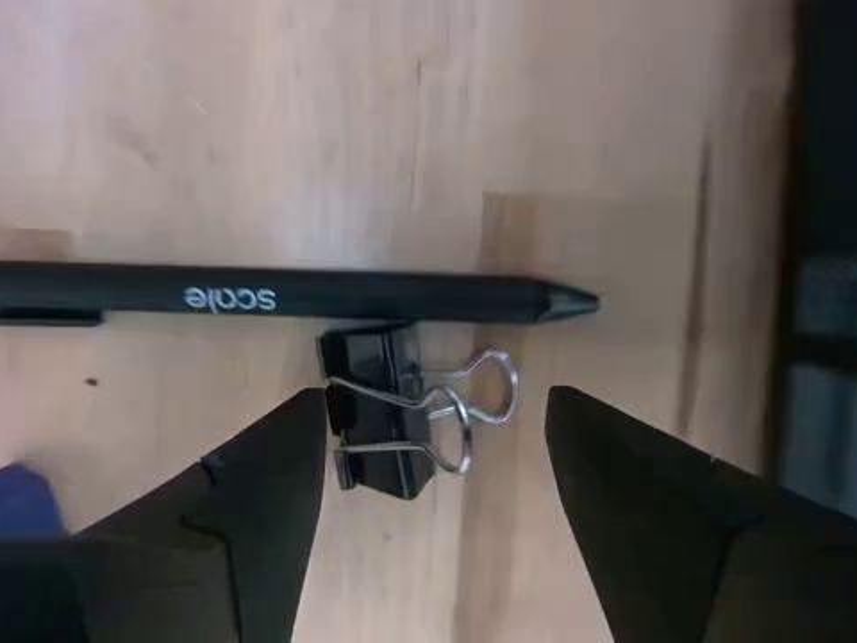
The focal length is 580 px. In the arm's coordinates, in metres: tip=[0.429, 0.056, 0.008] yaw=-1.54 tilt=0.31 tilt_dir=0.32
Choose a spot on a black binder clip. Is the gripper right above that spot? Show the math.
Black binder clip: at (393, 434)
Where the gripper would land: (451, 404)
Gap right in the image ≈ -0.011 m
Gap up in the image ≈ -0.005 m
Image right, in the arm's axes = (cos(yaw), sin(yaw)) = (cos(-1.54), sin(-1.54)) = (0.031, -1.000)
Image up, in the arm's axes = (-sin(yaw), cos(yaw)) = (1.000, 0.031)
Move = gap right × image right + gap up × image up = -0.011 × (0.031, -1.000) + (-0.005) × (1.000, 0.031) = (-0.005, 0.011) m
Goal = tip + move = (0.429, 0.056) + (-0.005, 0.011) = (0.424, 0.067) m
Length of the move = √((-0.005)² + 0.011²) = 0.012 m
Lined up (within 0.02 m)? 0.012 < 0.02, so yes
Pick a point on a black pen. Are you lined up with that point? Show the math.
Black pen: at (256, 295)
Where the gripper would land: (451, 404)
Gap right in the image ≈ -0.038 m
Gap up in the image ≈ 0.023 m
Image right, in the arm's axes = (cos(yaw), sin(yaw)) = (cos(-1.54), sin(-1.54)) = (0.031, -1.000)
Image up, in the arm's axes = (-sin(yaw), cos(yaw)) = (1.000, 0.031)
Move = gap right × image right + gap up × image up = -0.038 × (0.031, -1.000) + 0.023 × (1.000, 0.031) = (0.022, 0.039) m
Goal = tip + move = (0.429, 0.056) + (0.022, 0.039) = (0.451, 0.095) m
Length of the move = √(0.022² + 0.039²) = 0.045 m
Lined up (within 0.02 m)? 0.045 ≥ 0.02, so no
